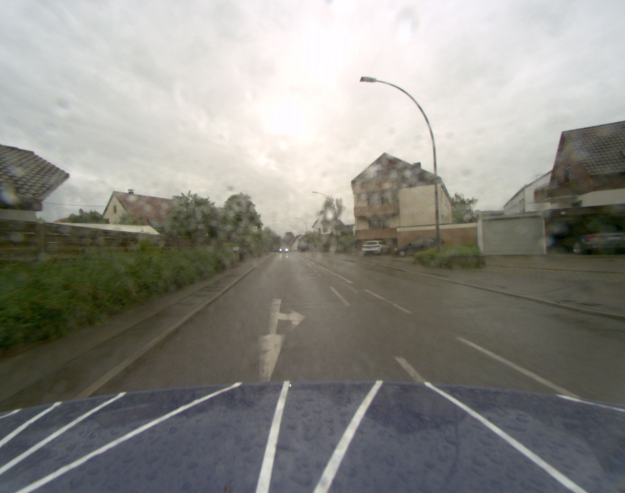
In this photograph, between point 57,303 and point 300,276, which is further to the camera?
point 300,276

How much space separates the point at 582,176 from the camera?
19788 millimetres

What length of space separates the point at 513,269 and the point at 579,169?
45.1 feet

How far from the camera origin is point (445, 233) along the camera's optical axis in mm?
23792

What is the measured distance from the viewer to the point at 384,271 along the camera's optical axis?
14711 millimetres

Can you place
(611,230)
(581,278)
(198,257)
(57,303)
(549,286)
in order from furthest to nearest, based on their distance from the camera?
1. (611,230)
2. (198,257)
3. (581,278)
4. (549,286)
5. (57,303)

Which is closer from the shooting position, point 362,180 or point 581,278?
point 581,278

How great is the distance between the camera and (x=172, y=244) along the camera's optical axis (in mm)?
11152

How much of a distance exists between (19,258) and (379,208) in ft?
98.2

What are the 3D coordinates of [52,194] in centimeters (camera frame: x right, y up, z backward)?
(-609, 122, -583)

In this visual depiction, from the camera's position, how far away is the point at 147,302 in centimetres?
669

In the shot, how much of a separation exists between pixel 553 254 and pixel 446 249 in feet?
20.1

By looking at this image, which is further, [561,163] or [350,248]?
[350,248]

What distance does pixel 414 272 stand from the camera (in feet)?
45.1

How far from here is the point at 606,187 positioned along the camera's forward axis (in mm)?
18391

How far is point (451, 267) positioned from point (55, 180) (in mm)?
15732

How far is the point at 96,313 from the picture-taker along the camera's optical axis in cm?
479

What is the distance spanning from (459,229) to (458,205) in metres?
57.5

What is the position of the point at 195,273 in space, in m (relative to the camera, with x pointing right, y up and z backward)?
(-4.76, -1.07, -10.67)

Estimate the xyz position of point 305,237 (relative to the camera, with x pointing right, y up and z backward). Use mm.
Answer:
(-2432, 2613, -79660)

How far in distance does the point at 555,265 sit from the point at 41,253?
55.2 ft

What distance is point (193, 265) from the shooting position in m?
10.8

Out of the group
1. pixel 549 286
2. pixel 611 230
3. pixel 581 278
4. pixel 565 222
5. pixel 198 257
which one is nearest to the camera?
pixel 549 286
